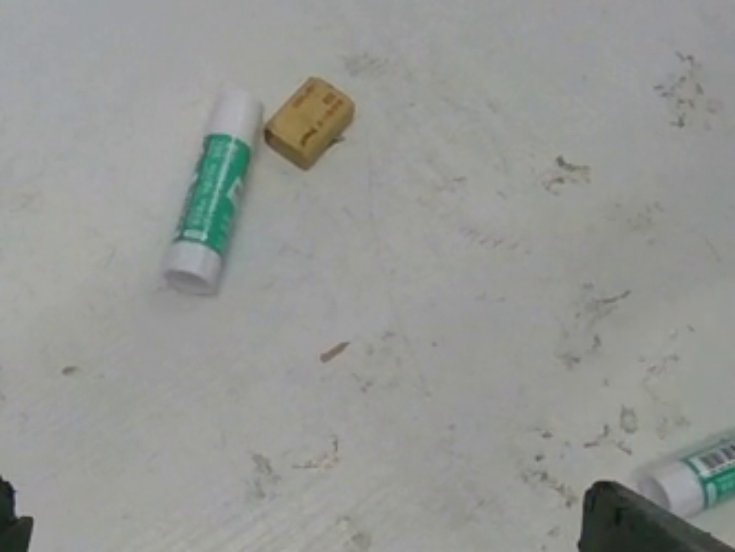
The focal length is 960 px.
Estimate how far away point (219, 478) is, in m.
0.34
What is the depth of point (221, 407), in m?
0.35
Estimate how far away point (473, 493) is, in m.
0.34
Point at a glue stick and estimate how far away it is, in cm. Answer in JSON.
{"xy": [193, 257], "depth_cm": 34.8}
